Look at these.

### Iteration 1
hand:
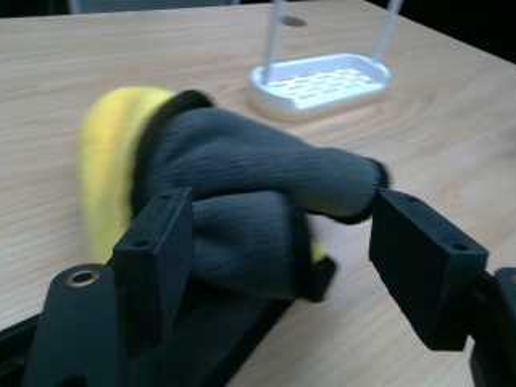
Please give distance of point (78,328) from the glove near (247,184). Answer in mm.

Approx. 95 millimetres.

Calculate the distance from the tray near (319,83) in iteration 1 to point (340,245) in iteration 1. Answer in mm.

Approx. 207 millimetres.

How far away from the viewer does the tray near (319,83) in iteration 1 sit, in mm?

Approx. 370 millimetres.


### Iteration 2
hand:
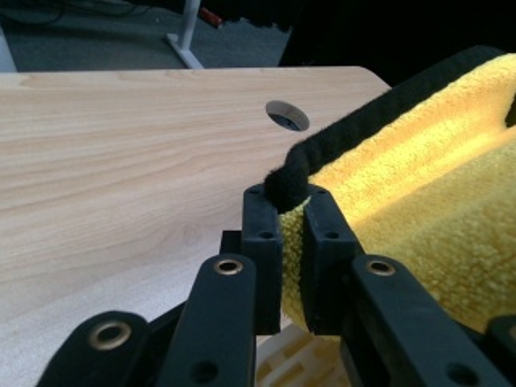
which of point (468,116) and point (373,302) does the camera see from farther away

Point (468,116).

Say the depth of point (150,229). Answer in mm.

Approx. 213 millimetres.

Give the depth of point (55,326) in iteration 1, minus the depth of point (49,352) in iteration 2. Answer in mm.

-99 millimetres.

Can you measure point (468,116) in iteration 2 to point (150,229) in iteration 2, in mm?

Approx. 176 millimetres.

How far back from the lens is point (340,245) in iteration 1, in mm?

Approx. 228 millimetres.

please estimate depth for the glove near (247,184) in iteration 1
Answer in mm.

Approx. 142 millimetres.

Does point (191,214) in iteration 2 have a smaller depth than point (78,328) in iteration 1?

No.

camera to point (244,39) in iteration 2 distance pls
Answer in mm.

Approx. 2061 millimetres.

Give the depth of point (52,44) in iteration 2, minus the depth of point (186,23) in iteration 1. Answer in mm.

846 millimetres.

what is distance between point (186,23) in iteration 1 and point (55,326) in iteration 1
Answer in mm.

Approx. 502 millimetres.

